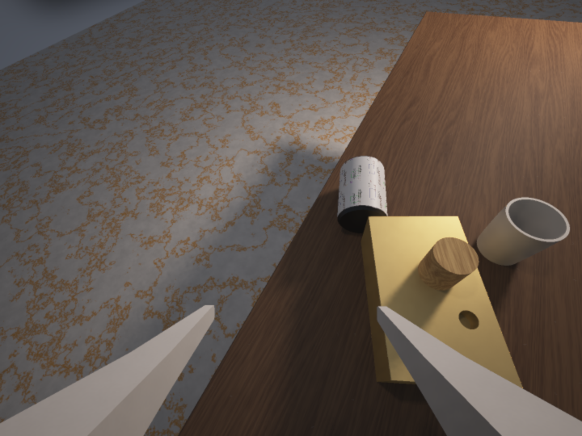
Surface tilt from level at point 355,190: 23°
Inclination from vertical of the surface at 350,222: 0°
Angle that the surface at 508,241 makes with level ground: 87°
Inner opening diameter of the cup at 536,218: 6.0 cm
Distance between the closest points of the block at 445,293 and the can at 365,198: 1.0 cm
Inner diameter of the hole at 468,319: 1.9 cm
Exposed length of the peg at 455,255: 4.8 cm
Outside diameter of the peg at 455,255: 4.2 cm
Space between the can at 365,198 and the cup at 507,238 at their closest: 13.7 cm
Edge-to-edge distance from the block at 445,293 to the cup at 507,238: 5.2 cm
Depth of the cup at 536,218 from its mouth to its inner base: 7.8 cm
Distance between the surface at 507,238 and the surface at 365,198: 18.4 cm
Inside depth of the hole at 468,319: 1.7 cm
